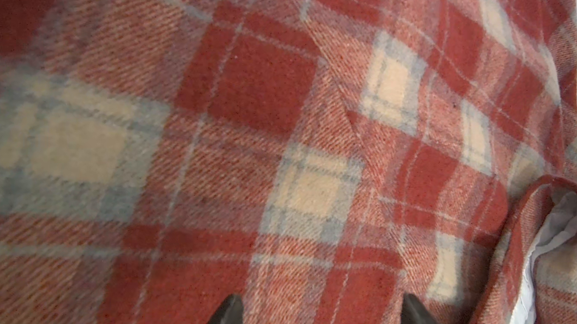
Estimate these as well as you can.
The side of the gripper that the plaid cloth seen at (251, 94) is on is the left.
In the wrist camera image, pointing straight at the plaid cloth requires the gripper to move up.
